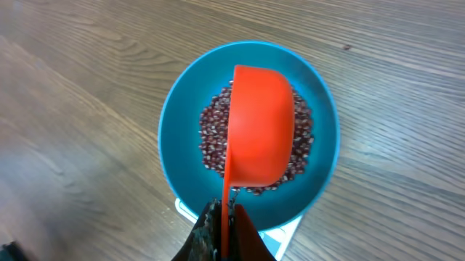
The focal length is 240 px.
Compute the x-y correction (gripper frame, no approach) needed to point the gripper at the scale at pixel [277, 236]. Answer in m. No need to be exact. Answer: It's 0.05m to the right and 0.15m down.
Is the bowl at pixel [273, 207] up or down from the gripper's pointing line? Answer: Go down.
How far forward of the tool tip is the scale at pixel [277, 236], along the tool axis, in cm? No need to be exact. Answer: 12cm or so.
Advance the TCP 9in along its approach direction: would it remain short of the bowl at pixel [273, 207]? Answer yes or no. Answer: no
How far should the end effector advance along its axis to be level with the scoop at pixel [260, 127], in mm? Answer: 17mm along the approach axis.
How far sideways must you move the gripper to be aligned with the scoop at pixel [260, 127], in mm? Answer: Just about 12mm to the right.
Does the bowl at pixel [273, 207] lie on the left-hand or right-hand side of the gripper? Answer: Right, no doubt.
